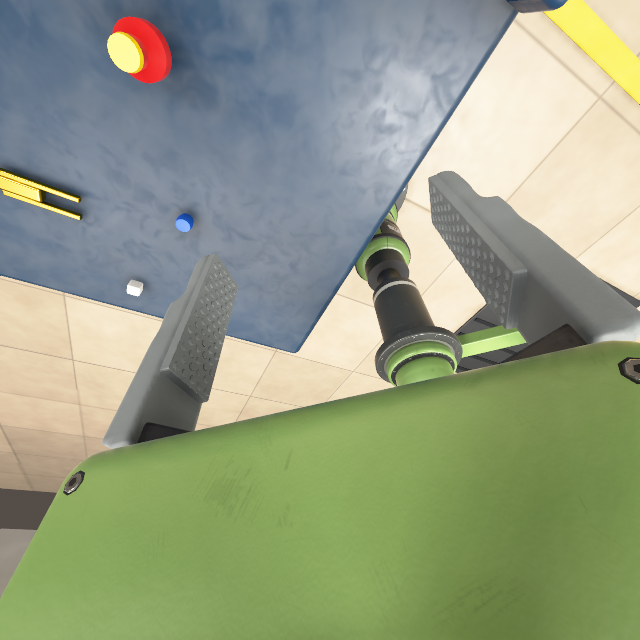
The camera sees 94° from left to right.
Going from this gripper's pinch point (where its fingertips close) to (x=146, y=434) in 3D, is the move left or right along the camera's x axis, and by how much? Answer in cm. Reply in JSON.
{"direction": "left", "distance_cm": 4.8}

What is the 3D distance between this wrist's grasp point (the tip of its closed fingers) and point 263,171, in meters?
0.320

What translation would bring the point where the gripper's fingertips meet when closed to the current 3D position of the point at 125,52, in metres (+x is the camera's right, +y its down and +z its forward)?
(-0.173, -0.198, 0.120)

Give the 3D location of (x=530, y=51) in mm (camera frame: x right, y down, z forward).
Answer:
(700, -893, 982)

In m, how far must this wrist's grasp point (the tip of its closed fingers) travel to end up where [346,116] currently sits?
0.310

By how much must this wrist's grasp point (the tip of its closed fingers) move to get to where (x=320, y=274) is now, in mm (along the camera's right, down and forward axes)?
(0, -42, 385)

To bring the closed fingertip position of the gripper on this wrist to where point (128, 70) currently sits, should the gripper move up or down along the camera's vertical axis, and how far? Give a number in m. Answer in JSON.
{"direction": "up", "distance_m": 0.189}

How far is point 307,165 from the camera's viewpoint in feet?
1.315

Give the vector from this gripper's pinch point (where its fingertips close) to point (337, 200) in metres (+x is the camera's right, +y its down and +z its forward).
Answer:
(0.025, -0.137, 0.295)

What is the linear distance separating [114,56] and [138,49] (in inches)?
0.89

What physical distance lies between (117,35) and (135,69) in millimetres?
23

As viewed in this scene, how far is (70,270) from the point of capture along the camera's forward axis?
0.498 metres

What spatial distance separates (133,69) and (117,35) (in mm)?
23

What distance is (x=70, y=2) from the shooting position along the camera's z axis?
0.950ft

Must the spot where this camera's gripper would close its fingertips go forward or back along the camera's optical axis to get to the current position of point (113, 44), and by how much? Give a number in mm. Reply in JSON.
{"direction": "forward", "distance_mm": 117}

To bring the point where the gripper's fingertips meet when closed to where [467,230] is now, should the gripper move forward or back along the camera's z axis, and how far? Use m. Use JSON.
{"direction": "back", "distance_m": 0.047}

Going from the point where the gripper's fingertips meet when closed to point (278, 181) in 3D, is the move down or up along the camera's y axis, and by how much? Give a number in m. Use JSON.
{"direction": "up", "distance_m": 0.155}

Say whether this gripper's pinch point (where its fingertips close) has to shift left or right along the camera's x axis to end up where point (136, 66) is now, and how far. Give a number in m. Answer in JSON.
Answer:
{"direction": "left", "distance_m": 0.167}

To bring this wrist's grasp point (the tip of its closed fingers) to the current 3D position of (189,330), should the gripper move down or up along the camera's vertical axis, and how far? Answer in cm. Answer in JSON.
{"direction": "down", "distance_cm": 4.3}

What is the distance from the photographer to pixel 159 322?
5.760 ft
